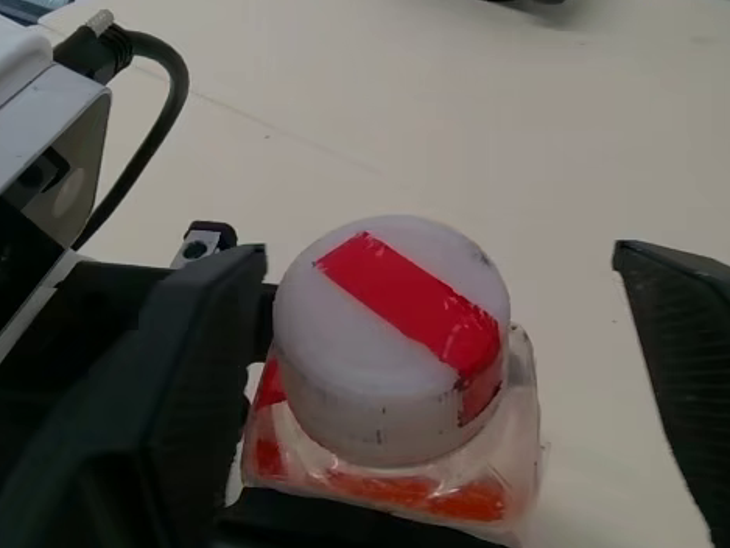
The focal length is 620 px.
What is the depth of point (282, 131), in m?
0.446
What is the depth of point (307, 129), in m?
0.447
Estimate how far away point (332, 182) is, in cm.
40.2
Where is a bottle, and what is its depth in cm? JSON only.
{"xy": [396, 407], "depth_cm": 8.7}
